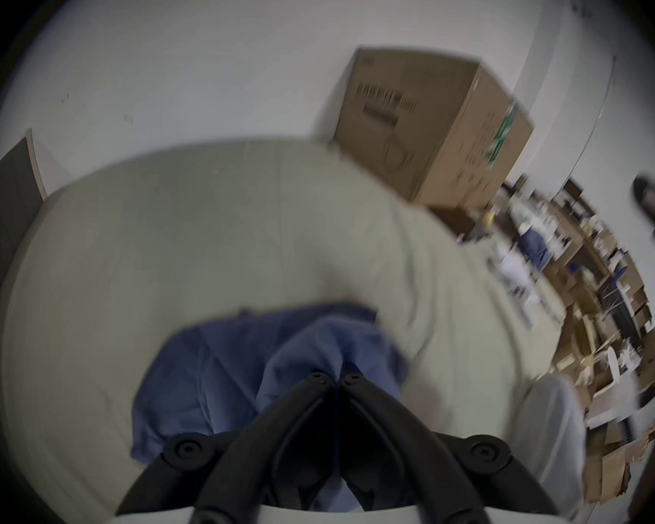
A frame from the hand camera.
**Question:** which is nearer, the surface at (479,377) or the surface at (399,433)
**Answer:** the surface at (399,433)

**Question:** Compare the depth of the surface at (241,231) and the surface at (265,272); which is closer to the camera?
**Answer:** the surface at (265,272)

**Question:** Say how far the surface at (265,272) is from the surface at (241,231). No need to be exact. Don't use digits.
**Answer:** eleven centimetres

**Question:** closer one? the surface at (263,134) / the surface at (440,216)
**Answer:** the surface at (440,216)

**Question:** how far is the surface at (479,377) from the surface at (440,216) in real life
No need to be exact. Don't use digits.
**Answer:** forty-nine centimetres

